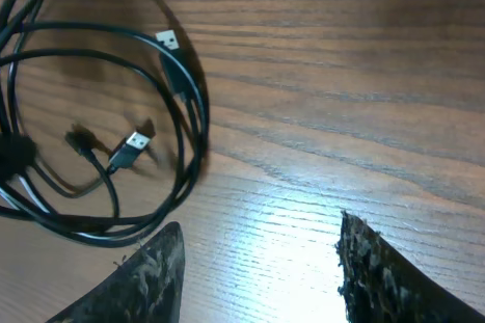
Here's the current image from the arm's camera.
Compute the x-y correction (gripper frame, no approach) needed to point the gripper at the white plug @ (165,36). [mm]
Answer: left: 57 mm / up: 38 mm
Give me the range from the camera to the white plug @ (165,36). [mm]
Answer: 216 mm
